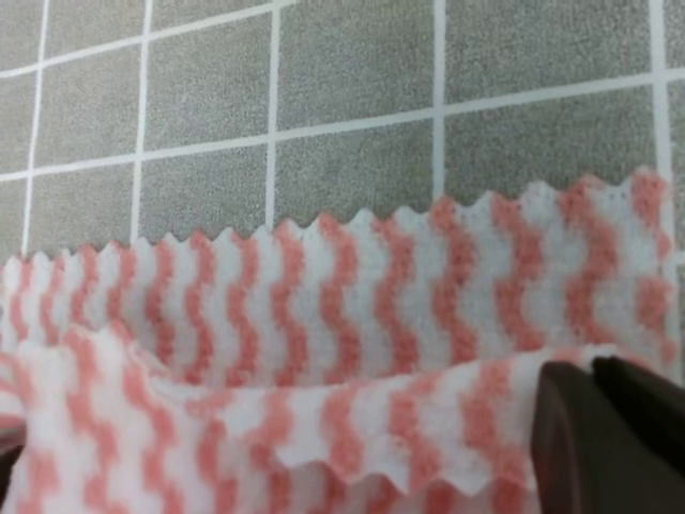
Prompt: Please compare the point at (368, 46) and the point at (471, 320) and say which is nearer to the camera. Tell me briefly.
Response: The point at (471, 320) is closer.

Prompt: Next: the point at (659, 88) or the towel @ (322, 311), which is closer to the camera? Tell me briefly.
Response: The closer one is the point at (659, 88).

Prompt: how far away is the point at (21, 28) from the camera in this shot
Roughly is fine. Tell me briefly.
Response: I'd estimate 24 cm.

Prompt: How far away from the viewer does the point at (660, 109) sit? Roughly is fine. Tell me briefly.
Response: That's 14 cm.

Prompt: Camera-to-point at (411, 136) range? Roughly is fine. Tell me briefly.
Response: Roughly 17 cm.

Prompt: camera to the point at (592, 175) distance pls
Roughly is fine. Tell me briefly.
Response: It's about 15 cm away.

